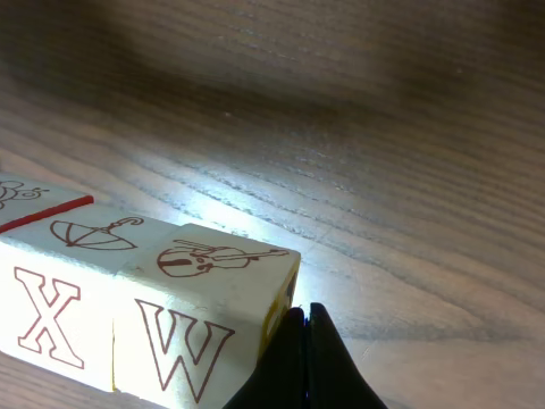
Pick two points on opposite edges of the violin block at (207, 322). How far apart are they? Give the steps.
True size ≈ 3.5 cm
Endpoints: (115, 298), (267, 338)
Size in pixels = √((267 − 115)² + (338 − 298)²) = 157 px
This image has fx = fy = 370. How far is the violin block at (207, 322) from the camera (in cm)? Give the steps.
Distance from the camera = focal length × true size ÷ size in pixels = 370 × 3.5 ÷ 157 = 8.2 cm
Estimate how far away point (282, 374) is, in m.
0.062
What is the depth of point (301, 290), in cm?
17.9
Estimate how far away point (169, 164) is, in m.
0.172
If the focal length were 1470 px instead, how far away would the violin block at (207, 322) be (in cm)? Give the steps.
Distance from the camera = focal length × true size ÷ size in pixels = 1470 × 3.5 ÷ 157 = 32.8 cm
